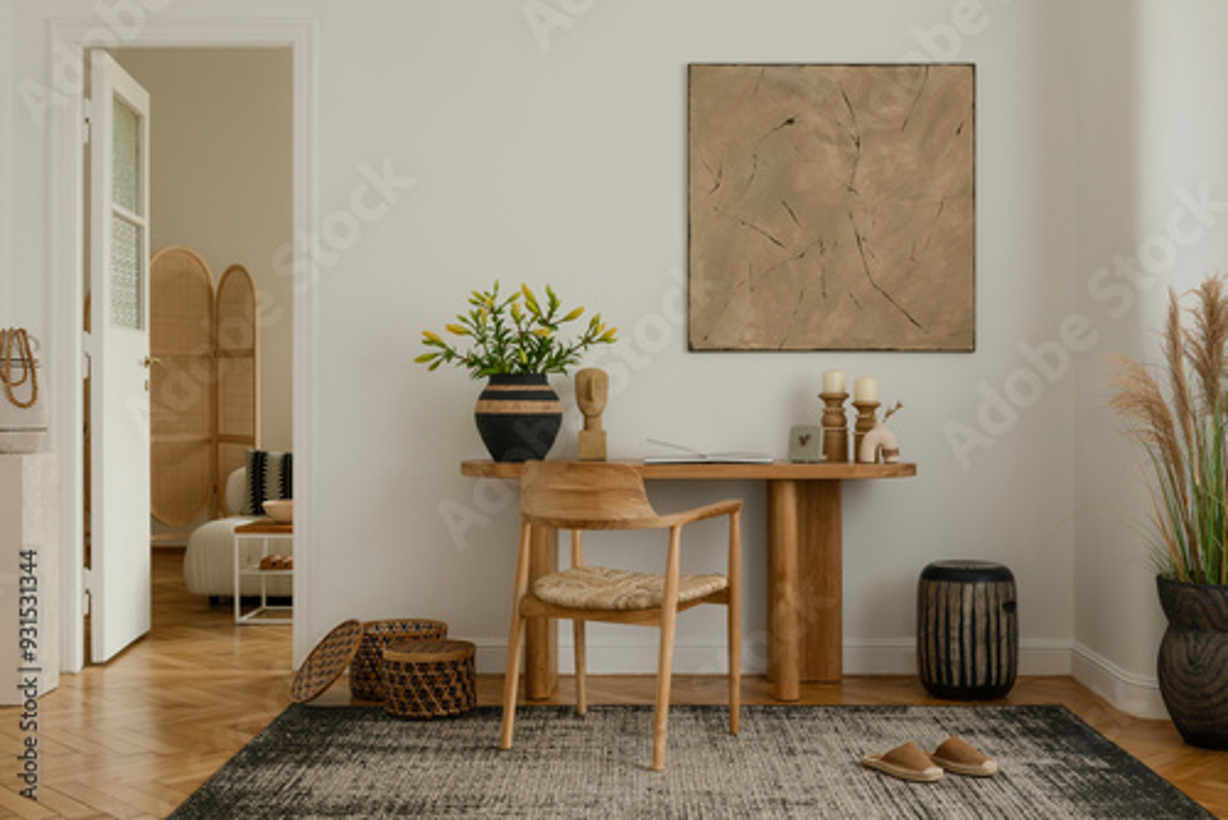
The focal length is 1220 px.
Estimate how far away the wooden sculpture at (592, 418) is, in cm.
391.8
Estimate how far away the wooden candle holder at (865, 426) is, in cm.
395.5
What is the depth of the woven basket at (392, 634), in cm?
370.7
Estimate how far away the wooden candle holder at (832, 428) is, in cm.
397.9
